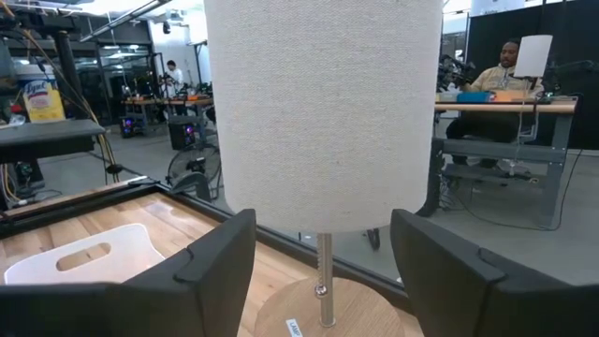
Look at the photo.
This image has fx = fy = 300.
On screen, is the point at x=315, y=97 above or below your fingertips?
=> above
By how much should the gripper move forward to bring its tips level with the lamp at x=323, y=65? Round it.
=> 0.09 metres
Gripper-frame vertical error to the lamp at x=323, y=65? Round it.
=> 0.05 metres up
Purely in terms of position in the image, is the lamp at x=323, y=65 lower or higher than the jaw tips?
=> higher
